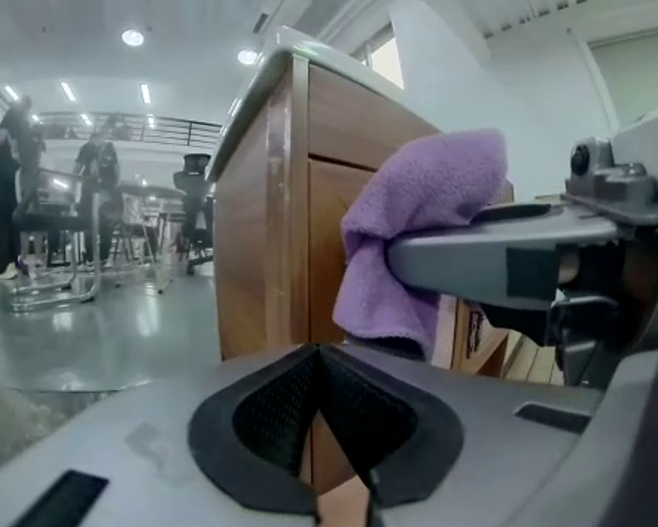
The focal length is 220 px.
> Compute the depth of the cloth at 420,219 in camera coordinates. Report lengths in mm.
100
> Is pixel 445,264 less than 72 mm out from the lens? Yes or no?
no
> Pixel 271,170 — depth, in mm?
142
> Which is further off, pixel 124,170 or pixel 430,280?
pixel 124,170
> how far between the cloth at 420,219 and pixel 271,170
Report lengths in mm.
102
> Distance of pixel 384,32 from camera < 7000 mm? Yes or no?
yes
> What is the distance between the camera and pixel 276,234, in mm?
140
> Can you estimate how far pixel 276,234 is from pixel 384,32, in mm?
5334
